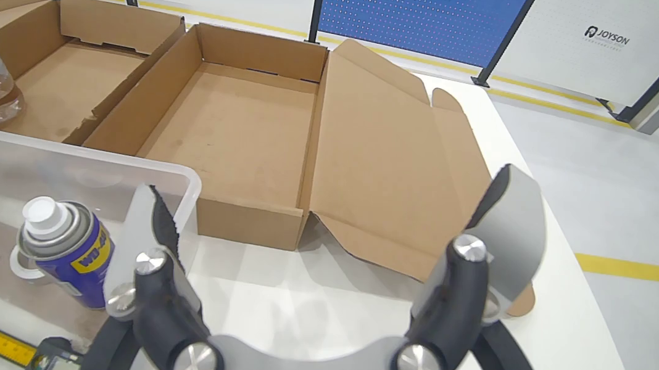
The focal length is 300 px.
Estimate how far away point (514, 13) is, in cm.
206.3
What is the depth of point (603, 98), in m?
2.404
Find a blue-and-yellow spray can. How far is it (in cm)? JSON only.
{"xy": [70, 246], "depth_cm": 17.2}
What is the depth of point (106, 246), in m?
0.197
